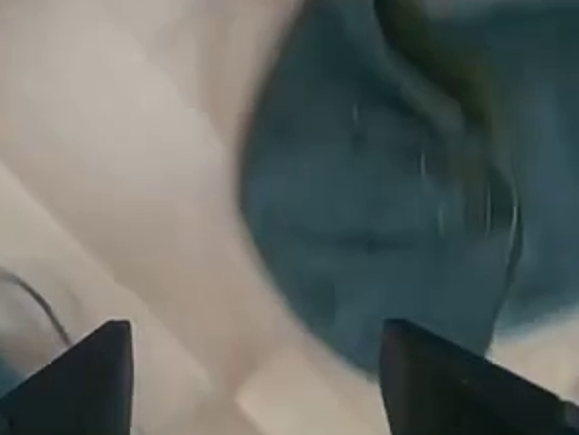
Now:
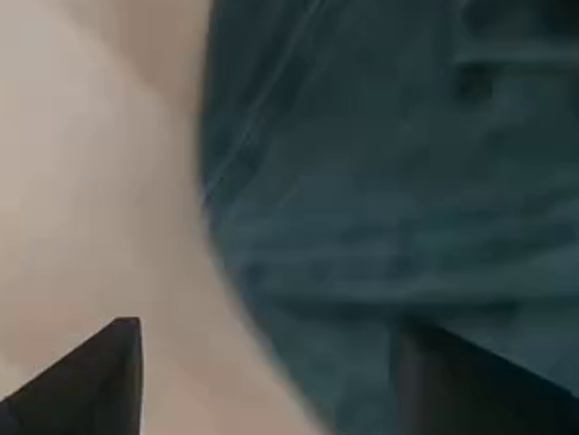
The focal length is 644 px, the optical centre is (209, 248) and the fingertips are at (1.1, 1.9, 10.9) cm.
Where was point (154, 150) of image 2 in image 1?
[213, 163]
